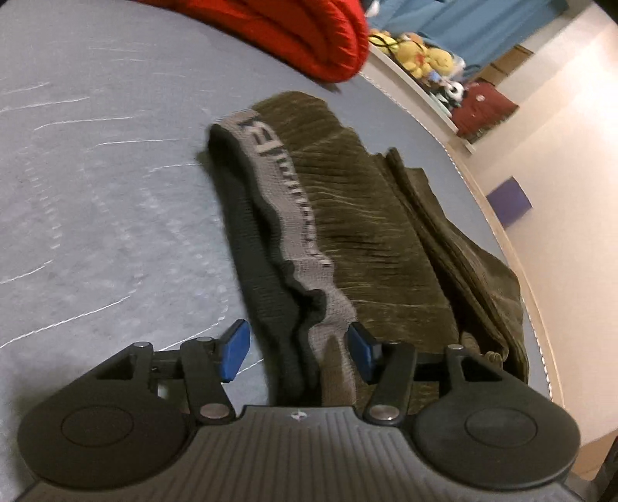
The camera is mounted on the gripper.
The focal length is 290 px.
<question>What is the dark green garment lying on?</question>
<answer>The dark green garment is lying on a grey bed cover.</answer>
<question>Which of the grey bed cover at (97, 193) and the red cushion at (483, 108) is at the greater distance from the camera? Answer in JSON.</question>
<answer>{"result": "red cushion"}</answer>
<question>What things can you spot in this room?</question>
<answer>Clothing, grey bed cover, red bedding, plush toys, dark red cushion, blue curtain, gripper</answer>
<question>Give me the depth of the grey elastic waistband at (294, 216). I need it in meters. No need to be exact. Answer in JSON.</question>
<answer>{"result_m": 0.21}</answer>
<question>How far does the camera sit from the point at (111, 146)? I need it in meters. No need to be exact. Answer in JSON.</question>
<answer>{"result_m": 0.17}</answer>
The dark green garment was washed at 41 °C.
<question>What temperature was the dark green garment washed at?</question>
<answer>41 °C</answer>
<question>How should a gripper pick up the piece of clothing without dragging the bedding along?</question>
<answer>Pinch a raised fold and lift gently</answer>
